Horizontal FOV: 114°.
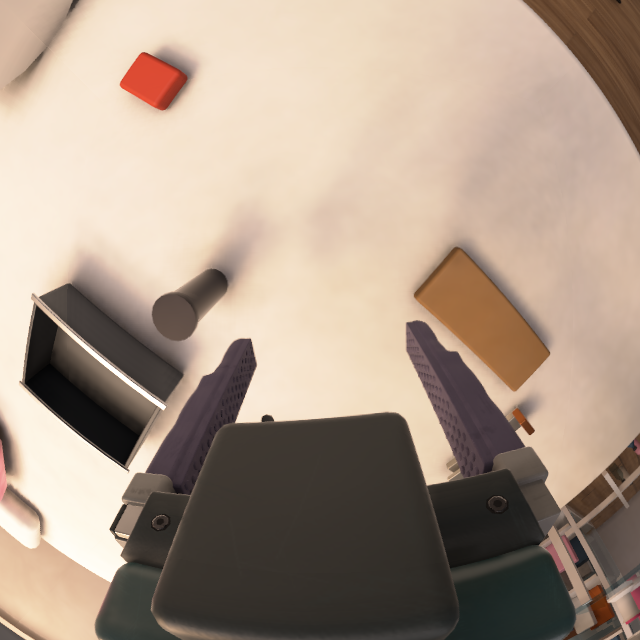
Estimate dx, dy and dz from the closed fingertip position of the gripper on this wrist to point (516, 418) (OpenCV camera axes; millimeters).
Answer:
(182, 81, 90)

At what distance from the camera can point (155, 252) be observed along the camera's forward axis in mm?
221

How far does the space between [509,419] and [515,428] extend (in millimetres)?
17

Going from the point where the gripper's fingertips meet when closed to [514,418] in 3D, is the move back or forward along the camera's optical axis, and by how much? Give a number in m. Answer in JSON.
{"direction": "forward", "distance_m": 0.097}

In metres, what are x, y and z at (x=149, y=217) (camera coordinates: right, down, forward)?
(-0.128, -0.077, 0.211)

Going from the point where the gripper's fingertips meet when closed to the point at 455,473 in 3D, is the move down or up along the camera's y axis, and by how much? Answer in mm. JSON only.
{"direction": "down", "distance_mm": 140}

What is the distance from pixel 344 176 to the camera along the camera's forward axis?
201mm

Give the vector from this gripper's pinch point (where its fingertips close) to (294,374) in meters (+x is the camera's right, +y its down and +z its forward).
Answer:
(-0.026, 0.031, 0.089)

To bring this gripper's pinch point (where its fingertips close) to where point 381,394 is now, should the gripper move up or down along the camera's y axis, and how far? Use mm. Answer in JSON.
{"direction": "down", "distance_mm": 50}

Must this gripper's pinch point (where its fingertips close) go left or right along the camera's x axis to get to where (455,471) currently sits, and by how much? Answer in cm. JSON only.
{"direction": "right", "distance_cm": 13.1}

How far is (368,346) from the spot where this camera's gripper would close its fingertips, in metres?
0.09

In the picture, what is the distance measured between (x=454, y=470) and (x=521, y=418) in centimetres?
8.9

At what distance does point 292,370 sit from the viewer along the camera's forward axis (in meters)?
0.26

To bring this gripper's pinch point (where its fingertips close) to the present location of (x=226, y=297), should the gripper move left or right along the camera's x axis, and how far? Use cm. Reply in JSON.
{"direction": "left", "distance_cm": 7.5}

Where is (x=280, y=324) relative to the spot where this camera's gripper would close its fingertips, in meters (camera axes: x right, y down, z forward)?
(-0.035, -0.009, 0.073)

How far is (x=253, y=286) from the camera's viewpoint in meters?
0.23

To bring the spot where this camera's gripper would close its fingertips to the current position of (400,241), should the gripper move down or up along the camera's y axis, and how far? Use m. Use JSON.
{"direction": "up", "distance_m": 0.068}

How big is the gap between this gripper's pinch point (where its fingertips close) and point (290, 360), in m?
0.09

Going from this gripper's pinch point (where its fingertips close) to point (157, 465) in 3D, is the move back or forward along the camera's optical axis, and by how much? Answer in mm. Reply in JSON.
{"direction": "back", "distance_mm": 87}

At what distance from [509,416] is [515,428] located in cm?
1.8
